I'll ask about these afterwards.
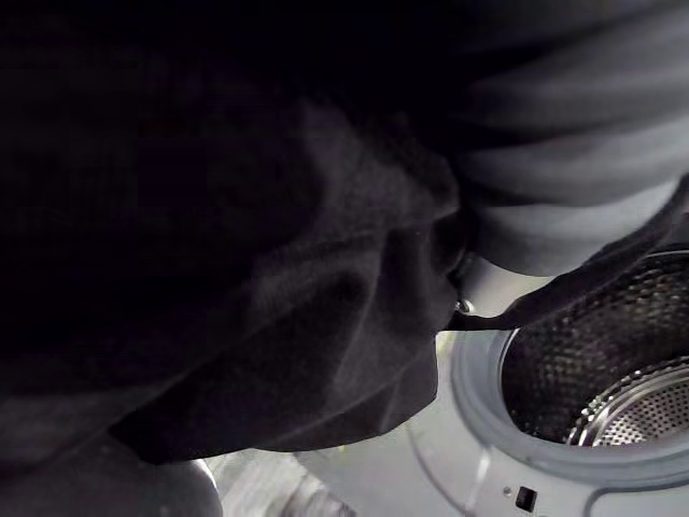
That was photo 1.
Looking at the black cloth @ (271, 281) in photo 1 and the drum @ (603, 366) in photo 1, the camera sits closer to the black cloth.
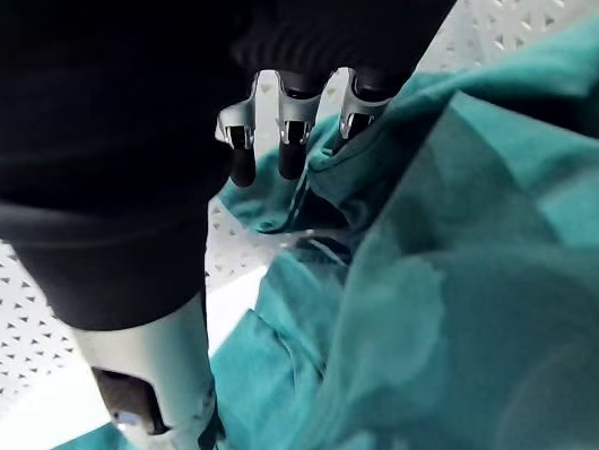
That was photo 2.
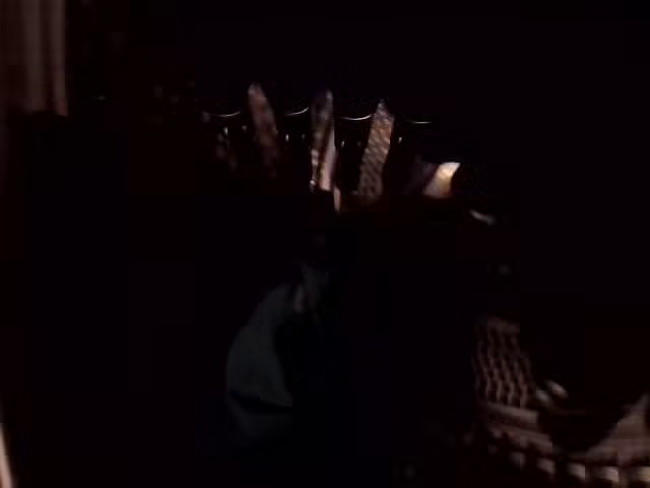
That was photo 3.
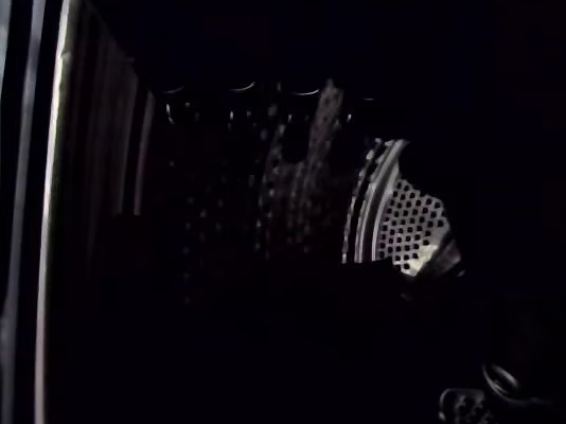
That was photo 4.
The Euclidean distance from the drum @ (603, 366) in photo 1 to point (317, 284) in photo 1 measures 70.3 centimeters.
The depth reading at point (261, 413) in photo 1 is 7.6 centimeters.
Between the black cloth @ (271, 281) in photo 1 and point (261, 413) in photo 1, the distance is 3.4 centimeters.
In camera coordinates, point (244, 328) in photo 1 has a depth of 6.5 centimeters.
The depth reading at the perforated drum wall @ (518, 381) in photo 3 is 6.2 centimeters.
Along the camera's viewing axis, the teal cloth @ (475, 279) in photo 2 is 11.4 centimeters out.
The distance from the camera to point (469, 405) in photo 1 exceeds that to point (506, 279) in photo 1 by 27.4 centimeters.
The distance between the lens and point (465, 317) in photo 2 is 11.0 centimeters.
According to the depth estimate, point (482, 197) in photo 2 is 12.3 centimeters from the camera.
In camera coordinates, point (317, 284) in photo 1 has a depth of 6.8 centimeters.
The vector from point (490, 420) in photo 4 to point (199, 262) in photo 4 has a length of 12.5 centimeters.
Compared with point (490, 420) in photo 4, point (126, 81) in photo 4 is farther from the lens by 9.9 centimeters.
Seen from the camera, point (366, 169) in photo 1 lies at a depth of 6.4 centimeters.
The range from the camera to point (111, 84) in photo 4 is 16.8 centimeters.
